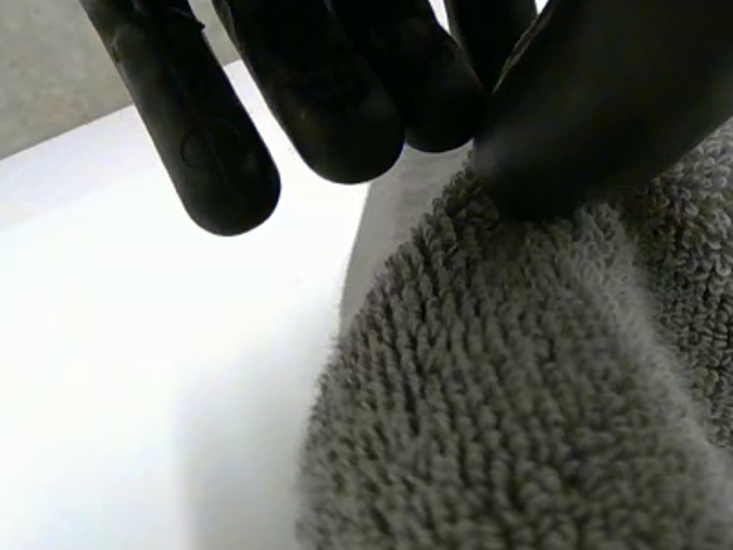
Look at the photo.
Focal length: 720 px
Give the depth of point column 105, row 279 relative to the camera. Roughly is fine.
Somewhere near 40 centimeters.

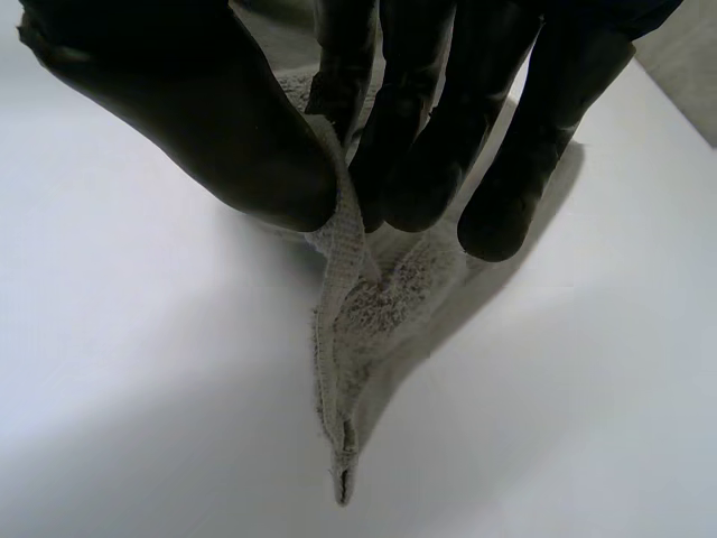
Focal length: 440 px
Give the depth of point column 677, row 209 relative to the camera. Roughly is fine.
Somewhere near 44 centimeters.

